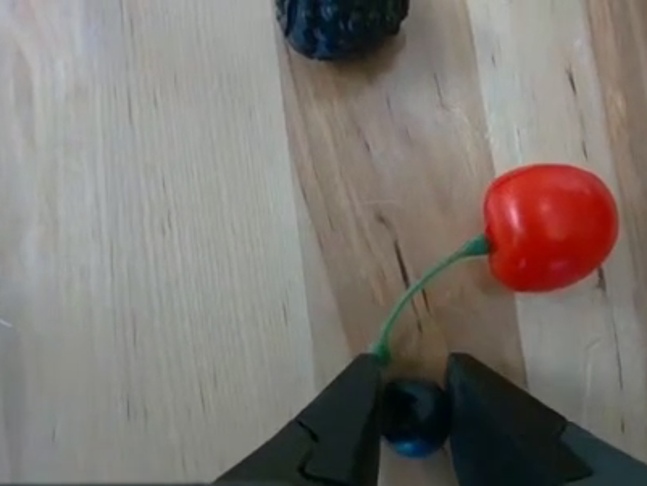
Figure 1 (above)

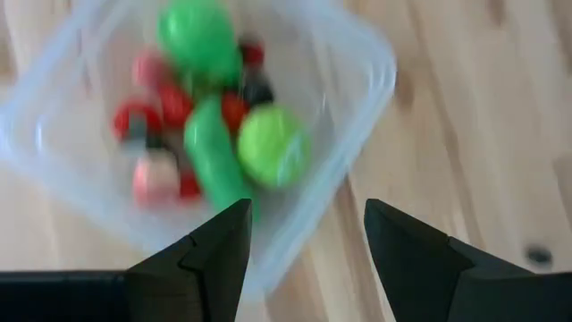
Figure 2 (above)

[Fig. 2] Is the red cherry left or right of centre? left
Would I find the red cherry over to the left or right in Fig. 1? right
